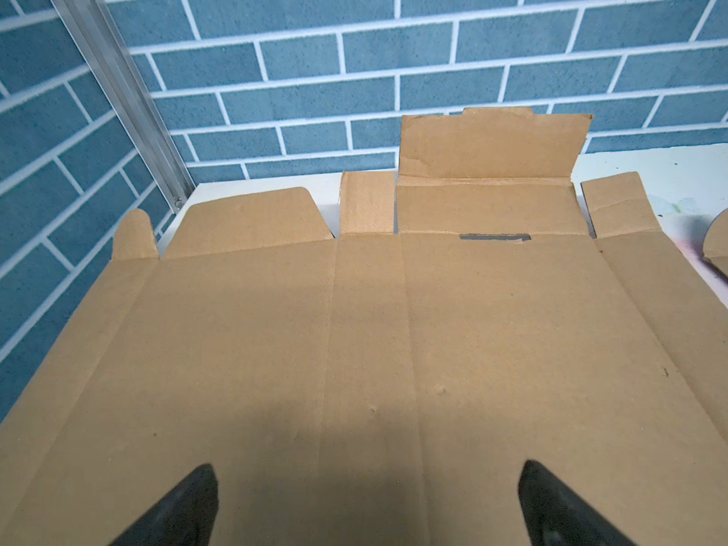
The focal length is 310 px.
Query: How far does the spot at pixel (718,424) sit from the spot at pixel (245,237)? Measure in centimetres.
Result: 32.6 centimetres
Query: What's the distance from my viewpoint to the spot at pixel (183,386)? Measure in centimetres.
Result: 19.0 centimetres
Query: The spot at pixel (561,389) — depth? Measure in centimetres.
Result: 17.4 centimetres
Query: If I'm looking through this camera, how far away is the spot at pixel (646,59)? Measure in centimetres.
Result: 36.2 centimetres
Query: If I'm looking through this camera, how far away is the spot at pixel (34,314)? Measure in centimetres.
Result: 26.7 centimetres
